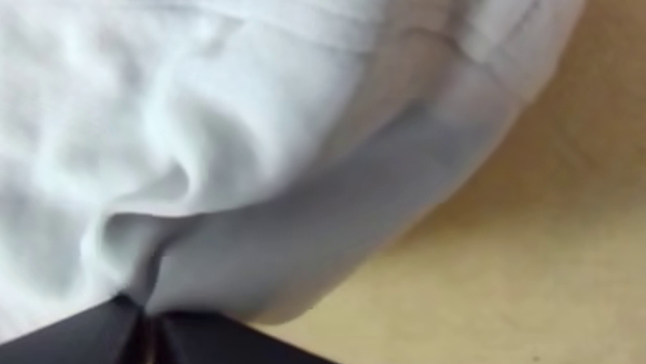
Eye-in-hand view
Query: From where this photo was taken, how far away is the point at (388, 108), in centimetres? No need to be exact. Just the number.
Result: 9
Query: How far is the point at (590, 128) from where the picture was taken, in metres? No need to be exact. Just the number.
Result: 0.10
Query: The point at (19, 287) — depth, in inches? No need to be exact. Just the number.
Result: 5
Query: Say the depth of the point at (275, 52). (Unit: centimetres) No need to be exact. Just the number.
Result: 9
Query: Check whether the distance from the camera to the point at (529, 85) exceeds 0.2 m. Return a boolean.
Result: false
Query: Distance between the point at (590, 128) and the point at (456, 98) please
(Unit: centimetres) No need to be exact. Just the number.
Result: 3
